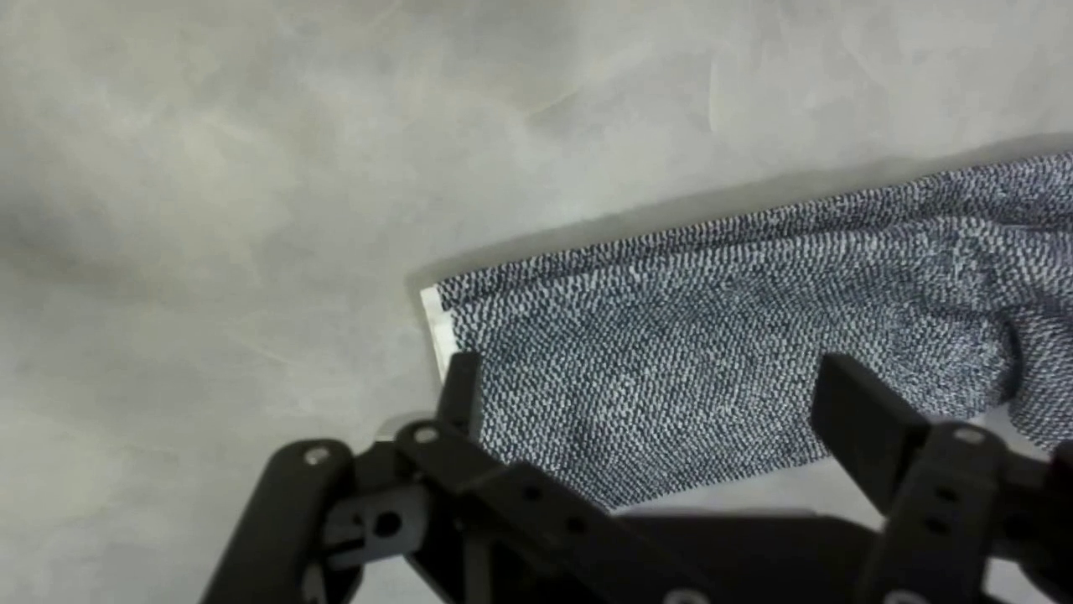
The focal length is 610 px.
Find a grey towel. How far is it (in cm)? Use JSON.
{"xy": [654, 336], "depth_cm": 27.1}
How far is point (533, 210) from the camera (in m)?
0.263
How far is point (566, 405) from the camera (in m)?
0.271
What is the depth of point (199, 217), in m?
0.240
